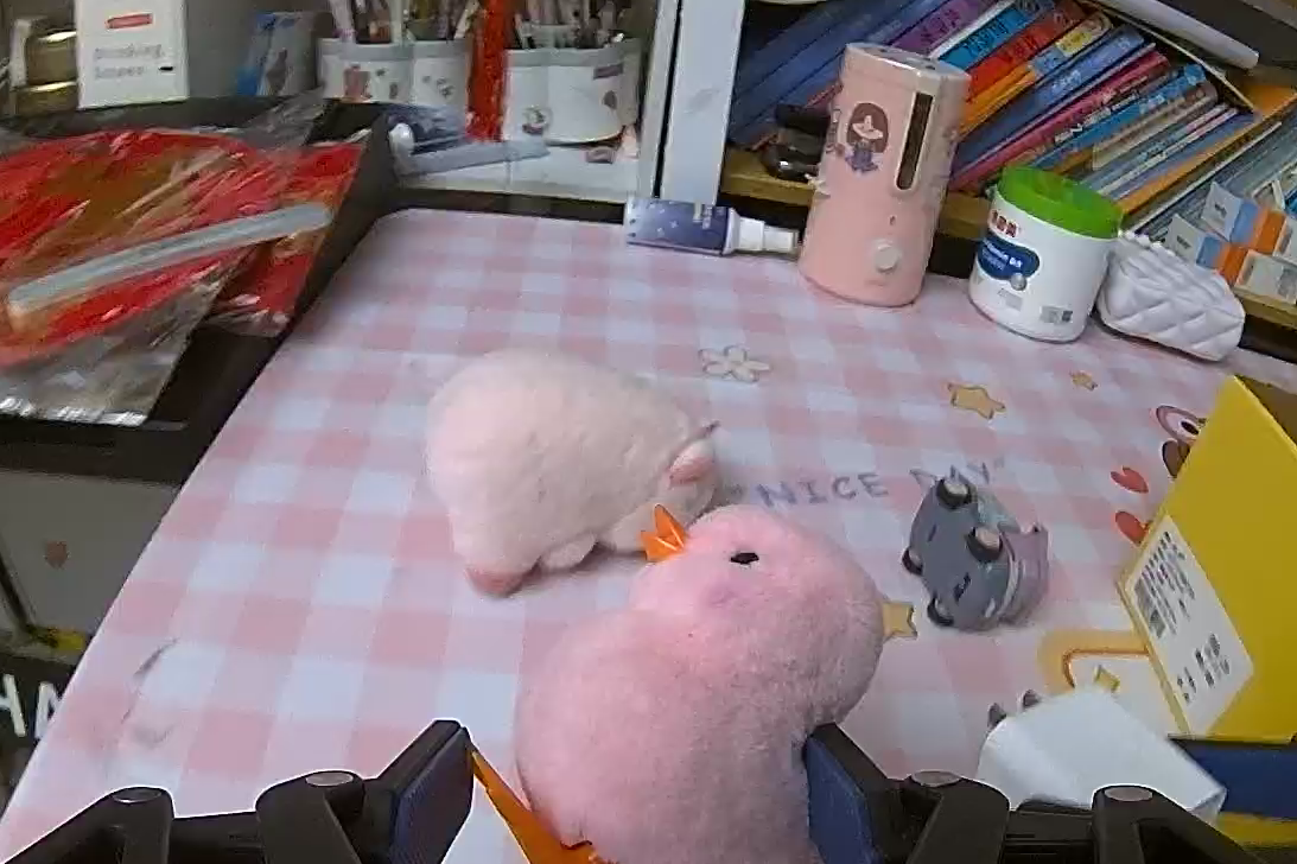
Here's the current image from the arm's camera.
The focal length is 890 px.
Which way in the image should the pink plush pig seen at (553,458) be dragged so it ends up nearer the pink cylinder seen at (896,105), left or right?
right
Would sliding the pink cylinder seen at (896,105) a little rightward in the image bring it nearer to the pink plush pig?
no
If the photo were flipped upside down, which of the pink plush pig or the pink cylinder seen at (896,105) would end up nearer the bottom edge?
the pink cylinder
Would the pink plush pig take up more of the picture if it were relocated to the pink cylinder seen at (896,105)'s position?
no
